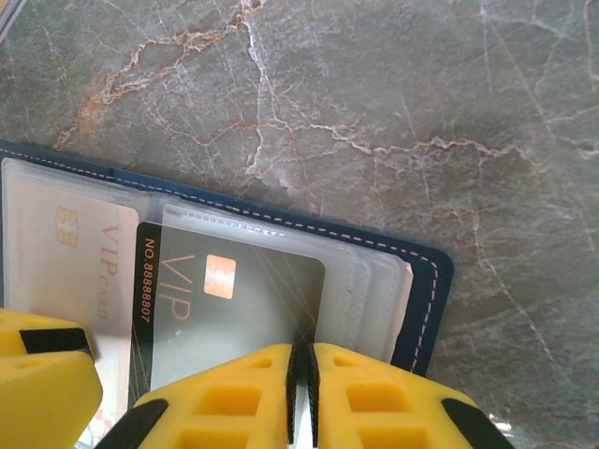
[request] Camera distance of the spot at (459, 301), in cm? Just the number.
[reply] 8.5
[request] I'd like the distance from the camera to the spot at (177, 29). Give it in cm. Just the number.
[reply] 10.2
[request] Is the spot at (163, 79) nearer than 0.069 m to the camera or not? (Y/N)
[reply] N.
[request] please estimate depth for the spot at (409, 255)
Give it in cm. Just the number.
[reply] 8.7
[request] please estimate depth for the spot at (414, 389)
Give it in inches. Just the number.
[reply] 2.6
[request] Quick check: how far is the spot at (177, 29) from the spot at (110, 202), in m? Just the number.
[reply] 0.054
